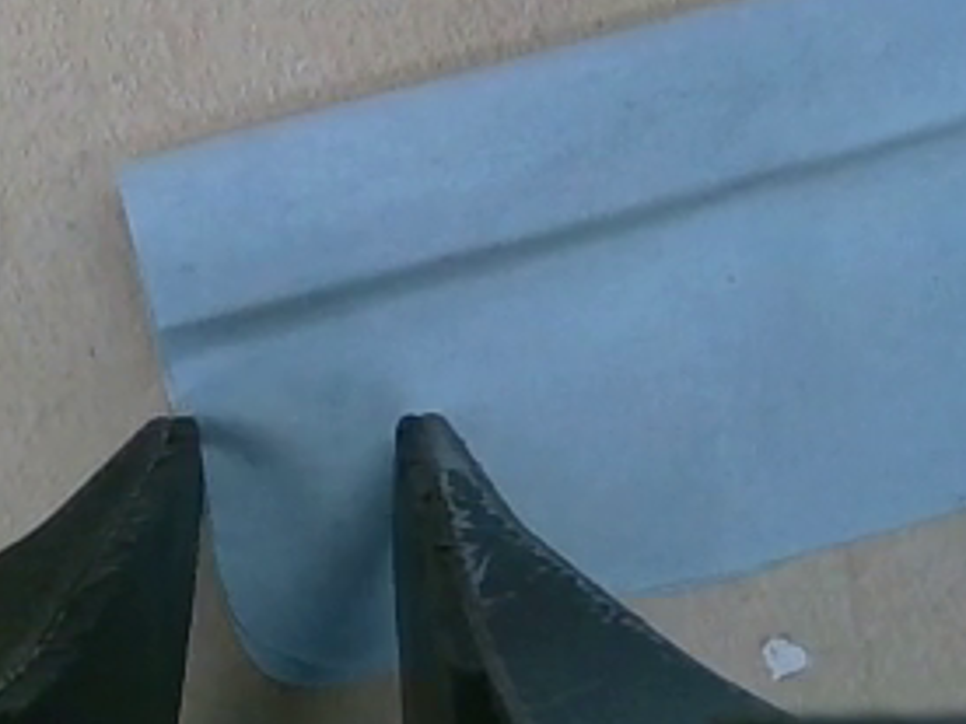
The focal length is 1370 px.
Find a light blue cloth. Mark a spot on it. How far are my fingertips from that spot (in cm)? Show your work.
Where the fingertips would meet: pixel (295, 447), depth ≈ 14.8 cm
Light blue cloth: pixel (761, 278), depth ≈ 15.9 cm
Forward = object depth - fingertip depth = 15.9 - 14.8 = 1.1 cm
Right of the fingertips ≈ 5.4 cm
Down from the fingertips ≈ -1.8 cm
Straight-line distance = √(forward² + right² + down²) = √(1.1² + 5.4² + (-1.8)²) = 5.8 cm
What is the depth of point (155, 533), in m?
0.110
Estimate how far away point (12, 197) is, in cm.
14.9
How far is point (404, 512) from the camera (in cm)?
12.6
